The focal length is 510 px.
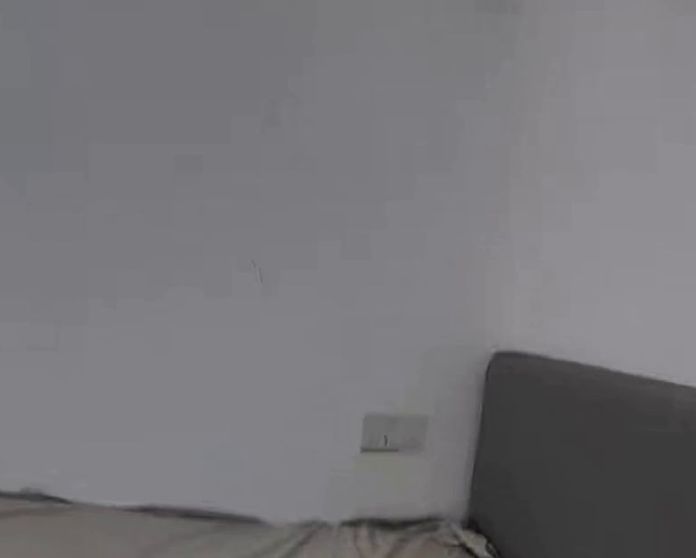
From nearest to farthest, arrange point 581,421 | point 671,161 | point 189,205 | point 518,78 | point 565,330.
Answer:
point 671,161, point 581,421, point 565,330, point 189,205, point 518,78

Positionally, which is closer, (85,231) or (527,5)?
(85,231)

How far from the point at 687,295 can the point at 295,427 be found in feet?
3.140

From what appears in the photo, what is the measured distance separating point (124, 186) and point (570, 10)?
1.221 m

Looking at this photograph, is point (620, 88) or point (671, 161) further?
point (620, 88)

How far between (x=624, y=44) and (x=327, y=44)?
76.4 centimetres

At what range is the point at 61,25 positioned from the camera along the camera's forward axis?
1.194m

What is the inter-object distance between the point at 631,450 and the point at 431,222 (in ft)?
2.589

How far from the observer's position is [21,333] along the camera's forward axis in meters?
1.131

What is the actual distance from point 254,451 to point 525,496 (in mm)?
687

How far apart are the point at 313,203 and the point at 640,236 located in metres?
0.773

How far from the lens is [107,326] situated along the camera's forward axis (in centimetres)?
118.4

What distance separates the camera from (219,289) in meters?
1.250

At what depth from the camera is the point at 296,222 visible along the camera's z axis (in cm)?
129.9

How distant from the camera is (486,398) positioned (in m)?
1.336

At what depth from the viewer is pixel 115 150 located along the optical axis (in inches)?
47.71

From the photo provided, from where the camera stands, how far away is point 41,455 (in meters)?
1.122

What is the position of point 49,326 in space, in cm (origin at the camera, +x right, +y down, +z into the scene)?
(-76.1, 10.2, 115.0)

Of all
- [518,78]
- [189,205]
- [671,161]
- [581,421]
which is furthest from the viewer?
[518,78]

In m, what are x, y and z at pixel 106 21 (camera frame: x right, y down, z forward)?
(-0.629, -0.751, 1.222)

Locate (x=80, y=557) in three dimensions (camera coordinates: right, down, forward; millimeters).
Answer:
(-560, 581, 858)

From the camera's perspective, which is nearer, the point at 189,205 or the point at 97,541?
the point at 97,541

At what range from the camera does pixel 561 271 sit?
1170 millimetres
